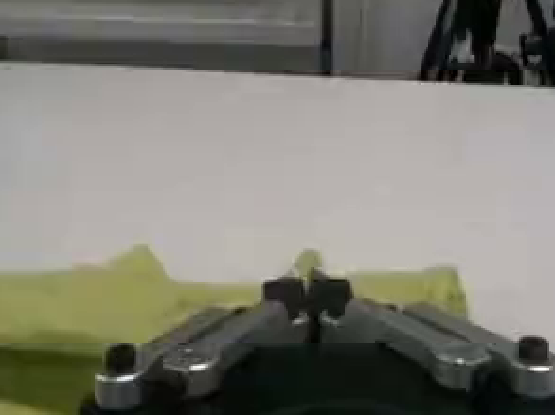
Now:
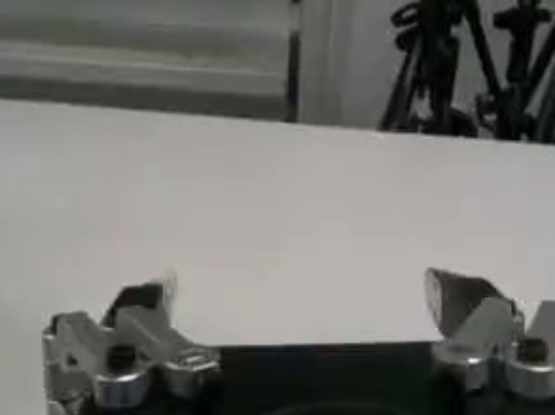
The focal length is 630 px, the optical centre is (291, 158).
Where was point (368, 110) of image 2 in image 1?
[406, 57]
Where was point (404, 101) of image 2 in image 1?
[444, 45]
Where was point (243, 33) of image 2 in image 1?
out of view
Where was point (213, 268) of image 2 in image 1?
[249, 242]
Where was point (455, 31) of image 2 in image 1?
out of view
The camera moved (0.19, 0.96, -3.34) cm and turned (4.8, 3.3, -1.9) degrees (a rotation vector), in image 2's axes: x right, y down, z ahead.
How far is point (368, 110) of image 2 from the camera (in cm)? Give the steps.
In image 1: (406, 57)
Lens distortion: small
Corrected for the turn = (406, 57) rotated by (-4.8, -3.3, 1.9) degrees = (370, 114)
Disparity in y = 114 − 110 = 4 px, too small to triangulate
Depth ≈ 160.3 cm
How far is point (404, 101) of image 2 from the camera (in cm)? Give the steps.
In image 1: (444, 45)
Lens distortion: small
Corrected for the turn = (444, 45) rotated by (-4.8, -3.3, 1.9) degrees = (407, 104)
Disparity in x = 407 − 404 = 3 px, too small to triangulate
Depth ≈ 115.9 cm
